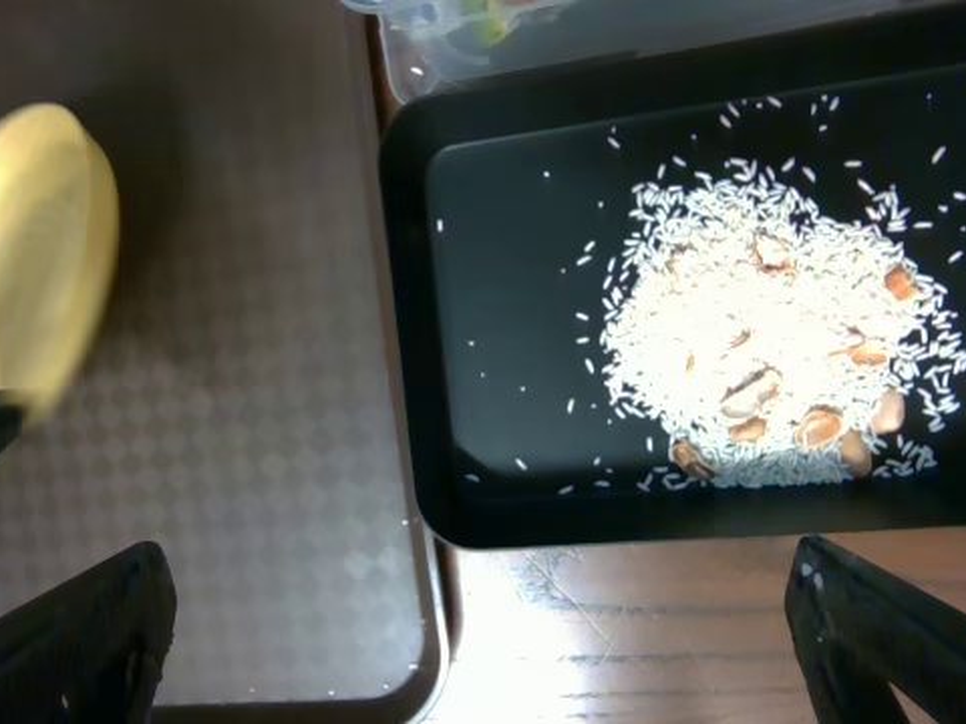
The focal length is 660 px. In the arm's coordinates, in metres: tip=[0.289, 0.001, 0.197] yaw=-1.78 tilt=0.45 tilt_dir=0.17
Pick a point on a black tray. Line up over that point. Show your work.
Black tray: at (494, 302)
Spot straight below the gripper: (547, 432)
Gap right in the picture ≈ -0.025 m
Gap up in the picture ≈ 0.058 m
Picture right, in the arm's axes = (cos(yaw), sin(yaw)) = (cos(-1.78), sin(-1.78)) = (-0.208, -0.978)
Picture up, in the arm's axes = (-sin(yaw), cos(yaw)) = (0.978, -0.208)
Move = gap right * picture right + gap up * picture up = -0.025 * (-0.208, -0.978) + 0.058 * (0.978, -0.208) = (0.062, 0.012) m
Target = tip + move = (0.289, 0.001) + (0.062, 0.012) = (0.351, 0.013) m
Distance to move = sqrt(0.062^2 + 0.012^2) = 0.063 m
Lined up before moving (within 0.02 m)? 0.063 >= 0.02, so no
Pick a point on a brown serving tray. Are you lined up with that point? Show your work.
Brown serving tray: at (232, 302)
Spot straight below the gripper: (547, 432)
Gap right in the picture ≈ -0.155 m
Gap up in the picture ≈ 0.059 m
Picture right, in the arm's axes = (cos(yaw), sin(yaw)) = (cos(-1.78), sin(-1.78)) = (-0.208, -0.978)
Picture up, in the arm's axes = (-sin(yaw), cos(yaw)) = (0.978, -0.208)
Move = gap right * picture right + gap up * picture up = -0.155 * (-0.208, -0.978) + 0.059 * (0.978, -0.208) = (0.090, 0.139) m
Target = tip + move = (0.289, 0.001) + (0.090, 0.139) = (0.379, 0.140) m
Distance to move = sqrt(0.090^2 + 0.139^2) = 0.166 m
Lined up (within 0.02 m)? 0.166 >= 0.02, so no
